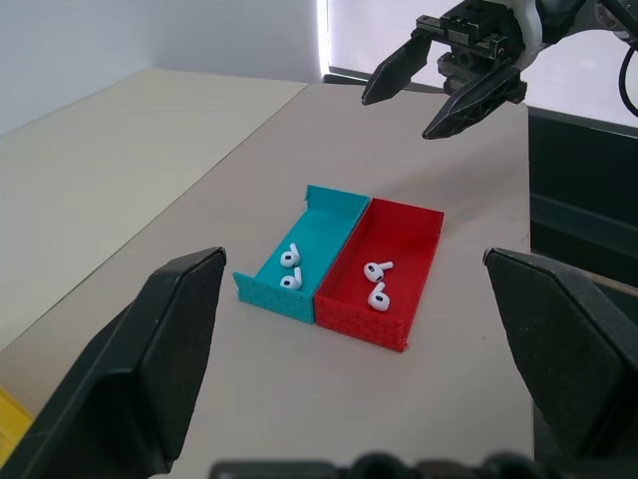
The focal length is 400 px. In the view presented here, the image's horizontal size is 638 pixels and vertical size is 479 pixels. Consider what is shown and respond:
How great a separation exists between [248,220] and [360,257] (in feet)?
0.423

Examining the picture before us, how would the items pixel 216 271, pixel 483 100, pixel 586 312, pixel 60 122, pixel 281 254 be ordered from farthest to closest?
pixel 60 122, pixel 281 254, pixel 483 100, pixel 216 271, pixel 586 312

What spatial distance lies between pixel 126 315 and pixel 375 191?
392mm

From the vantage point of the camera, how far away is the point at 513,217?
39.3 cm

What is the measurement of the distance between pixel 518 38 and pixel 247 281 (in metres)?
0.267

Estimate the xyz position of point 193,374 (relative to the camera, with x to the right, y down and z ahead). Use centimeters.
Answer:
(-2.5, 2.7, 8.0)

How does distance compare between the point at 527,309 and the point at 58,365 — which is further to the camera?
the point at 58,365

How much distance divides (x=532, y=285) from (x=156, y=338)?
73 mm

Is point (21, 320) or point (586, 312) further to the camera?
point (21, 320)

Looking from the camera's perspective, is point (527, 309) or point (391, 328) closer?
point (527, 309)

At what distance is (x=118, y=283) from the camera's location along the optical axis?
349mm

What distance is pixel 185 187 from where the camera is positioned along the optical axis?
47.2 cm

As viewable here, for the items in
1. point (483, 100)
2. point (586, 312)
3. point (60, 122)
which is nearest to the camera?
point (586, 312)

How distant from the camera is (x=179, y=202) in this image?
448 mm

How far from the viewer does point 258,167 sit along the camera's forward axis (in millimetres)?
503

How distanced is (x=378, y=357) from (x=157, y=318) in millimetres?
233

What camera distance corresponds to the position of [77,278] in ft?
1.164

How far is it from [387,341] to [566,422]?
0.211 m

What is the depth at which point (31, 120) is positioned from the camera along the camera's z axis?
64.4cm

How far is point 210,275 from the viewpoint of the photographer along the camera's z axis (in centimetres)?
9.2

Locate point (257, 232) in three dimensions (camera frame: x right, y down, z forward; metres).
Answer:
(-0.062, -0.010, 0.397)

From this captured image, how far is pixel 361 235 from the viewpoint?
37.1 cm

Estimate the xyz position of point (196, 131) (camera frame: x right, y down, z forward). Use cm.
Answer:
(-18.5, -16.7, 59.4)
